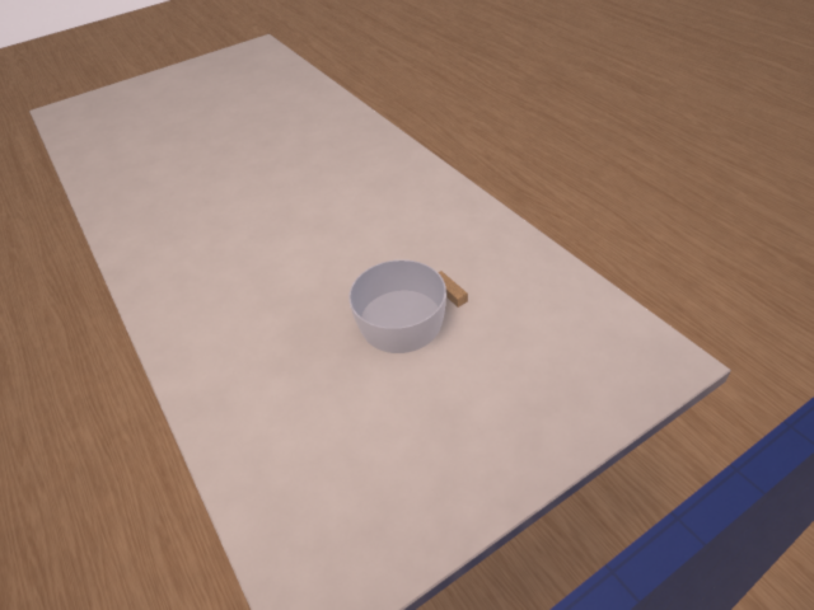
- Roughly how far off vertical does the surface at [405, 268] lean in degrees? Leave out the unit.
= 4
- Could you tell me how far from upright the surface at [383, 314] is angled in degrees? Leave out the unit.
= 90
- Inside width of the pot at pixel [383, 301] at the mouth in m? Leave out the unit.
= 0.137
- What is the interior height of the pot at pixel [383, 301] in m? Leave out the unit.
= 0.058
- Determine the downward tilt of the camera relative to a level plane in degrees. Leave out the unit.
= 46
